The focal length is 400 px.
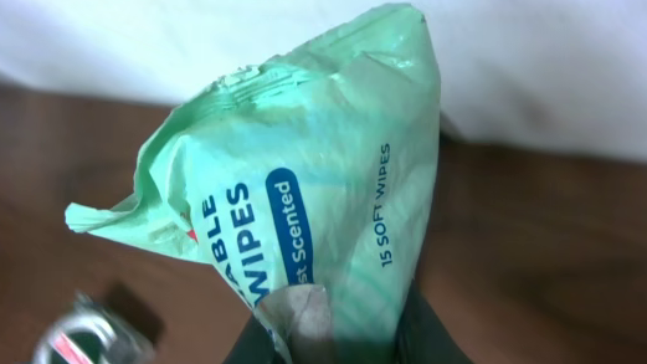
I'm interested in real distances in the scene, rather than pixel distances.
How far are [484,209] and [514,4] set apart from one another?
0.138 metres

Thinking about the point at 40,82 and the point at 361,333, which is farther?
the point at 40,82

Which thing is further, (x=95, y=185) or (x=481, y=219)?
(x=95, y=185)

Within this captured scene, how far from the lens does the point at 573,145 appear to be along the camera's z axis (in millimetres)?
287

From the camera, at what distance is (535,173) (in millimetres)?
289

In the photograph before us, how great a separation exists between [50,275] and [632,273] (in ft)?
1.384

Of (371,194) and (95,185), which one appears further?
(95,185)

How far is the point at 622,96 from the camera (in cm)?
23.5

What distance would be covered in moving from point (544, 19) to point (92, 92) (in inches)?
17.35

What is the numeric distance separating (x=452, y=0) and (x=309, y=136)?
17.8 centimetres

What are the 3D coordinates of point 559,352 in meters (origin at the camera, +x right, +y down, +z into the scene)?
(0.136, 0.098, 0.232)

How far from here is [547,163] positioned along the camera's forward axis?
0.291 metres

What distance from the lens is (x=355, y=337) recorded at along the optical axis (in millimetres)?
74

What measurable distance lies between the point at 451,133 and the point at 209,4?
203mm

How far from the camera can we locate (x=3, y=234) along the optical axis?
36.5 centimetres

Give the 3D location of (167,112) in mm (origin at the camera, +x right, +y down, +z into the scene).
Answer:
(-156, -69, 400)

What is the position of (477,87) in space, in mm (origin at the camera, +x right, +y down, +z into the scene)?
(102, -63, 264)

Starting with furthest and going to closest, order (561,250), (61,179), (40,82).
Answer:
(40,82)
(61,179)
(561,250)

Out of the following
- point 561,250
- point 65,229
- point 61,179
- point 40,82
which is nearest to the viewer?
point 561,250

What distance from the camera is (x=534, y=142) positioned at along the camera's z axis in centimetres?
29.6

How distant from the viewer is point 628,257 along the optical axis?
0.248 meters

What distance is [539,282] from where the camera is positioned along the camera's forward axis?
252 millimetres
